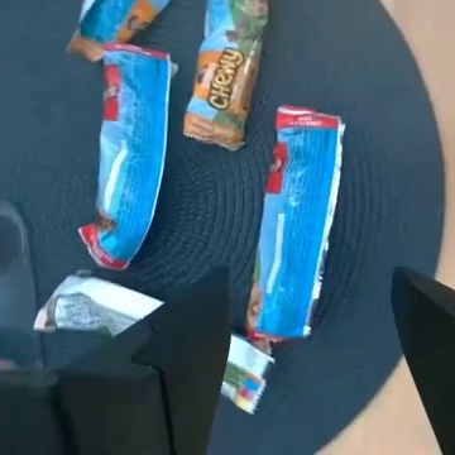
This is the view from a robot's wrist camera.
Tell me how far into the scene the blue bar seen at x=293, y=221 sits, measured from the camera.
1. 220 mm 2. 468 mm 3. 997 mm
1
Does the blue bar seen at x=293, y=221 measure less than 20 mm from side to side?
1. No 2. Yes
1
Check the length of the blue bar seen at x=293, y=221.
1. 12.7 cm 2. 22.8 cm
1
